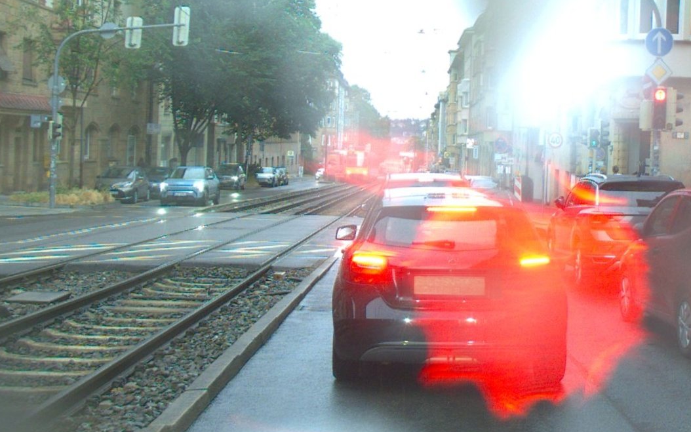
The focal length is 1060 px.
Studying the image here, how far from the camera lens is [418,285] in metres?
7.55

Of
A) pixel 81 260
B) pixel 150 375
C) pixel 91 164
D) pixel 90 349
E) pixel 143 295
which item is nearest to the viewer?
pixel 150 375

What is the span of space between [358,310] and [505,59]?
6611 centimetres

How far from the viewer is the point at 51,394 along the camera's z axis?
26.6ft

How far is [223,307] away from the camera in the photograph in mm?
12627

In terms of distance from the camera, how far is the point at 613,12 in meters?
34.3

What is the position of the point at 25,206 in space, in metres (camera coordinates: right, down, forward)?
(-10.85, -0.33, 37.25)

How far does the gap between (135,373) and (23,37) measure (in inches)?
1518

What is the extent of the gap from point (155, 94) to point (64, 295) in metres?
56.3

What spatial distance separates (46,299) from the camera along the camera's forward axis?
504 inches

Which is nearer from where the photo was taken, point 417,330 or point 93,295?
point 417,330

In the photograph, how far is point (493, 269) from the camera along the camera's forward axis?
24.7ft

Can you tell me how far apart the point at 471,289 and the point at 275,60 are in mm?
52111

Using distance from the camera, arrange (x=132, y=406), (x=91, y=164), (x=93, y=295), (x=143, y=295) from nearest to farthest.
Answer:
(x=132, y=406)
(x=93, y=295)
(x=143, y=295)
(x=91, y=164)

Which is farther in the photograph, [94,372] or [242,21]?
[242,21]

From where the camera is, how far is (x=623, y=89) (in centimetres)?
3418

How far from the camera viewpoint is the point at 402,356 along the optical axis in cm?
757

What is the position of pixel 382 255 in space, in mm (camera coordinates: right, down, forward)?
(266, 274, 7602)

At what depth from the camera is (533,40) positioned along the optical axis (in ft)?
186

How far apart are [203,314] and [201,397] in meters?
4.55

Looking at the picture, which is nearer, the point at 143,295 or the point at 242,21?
the point at 143,295

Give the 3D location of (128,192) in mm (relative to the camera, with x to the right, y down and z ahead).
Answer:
(-8904, -939, 44829)

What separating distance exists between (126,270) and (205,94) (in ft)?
137
